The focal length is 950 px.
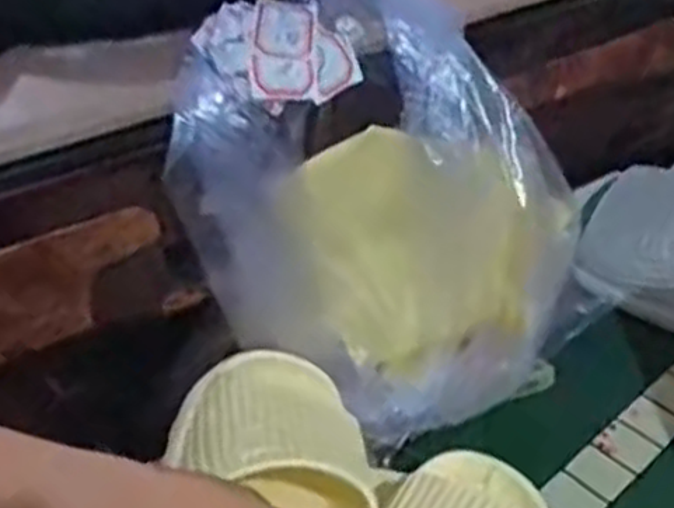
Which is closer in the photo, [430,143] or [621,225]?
[430,143]

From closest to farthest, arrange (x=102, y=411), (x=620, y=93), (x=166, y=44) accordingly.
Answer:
(x=166, y=44) < (x=102, y=411) < (x=620, y=93)

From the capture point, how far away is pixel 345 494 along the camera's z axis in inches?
21.28

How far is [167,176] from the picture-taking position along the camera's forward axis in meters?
0.495

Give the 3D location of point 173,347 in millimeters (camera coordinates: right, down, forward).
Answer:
(-94, 54, 556)

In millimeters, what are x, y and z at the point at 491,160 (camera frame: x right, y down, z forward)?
(89, -54, 547)

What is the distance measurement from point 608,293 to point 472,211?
7.62 inches

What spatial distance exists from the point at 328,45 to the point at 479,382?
22.2 cm

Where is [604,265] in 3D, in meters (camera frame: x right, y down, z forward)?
(0.203, 0.009, 0.705)

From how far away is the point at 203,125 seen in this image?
48.7 centimetres

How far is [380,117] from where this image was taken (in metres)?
0.536

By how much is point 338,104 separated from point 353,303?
13.2 cm

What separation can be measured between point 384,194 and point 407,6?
106 millimetres

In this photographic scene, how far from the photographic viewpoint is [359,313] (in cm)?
59.2

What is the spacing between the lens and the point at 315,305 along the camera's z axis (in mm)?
582

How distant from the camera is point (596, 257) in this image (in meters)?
0.708

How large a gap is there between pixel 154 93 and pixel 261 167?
0.068 metres

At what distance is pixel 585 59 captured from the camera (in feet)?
2.085

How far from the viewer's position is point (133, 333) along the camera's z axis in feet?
1.772

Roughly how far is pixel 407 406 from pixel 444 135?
0.170 m

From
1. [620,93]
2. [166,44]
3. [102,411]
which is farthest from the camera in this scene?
[620,93]

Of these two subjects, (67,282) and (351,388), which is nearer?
(67,282)

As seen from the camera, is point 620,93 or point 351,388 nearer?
point 351,388
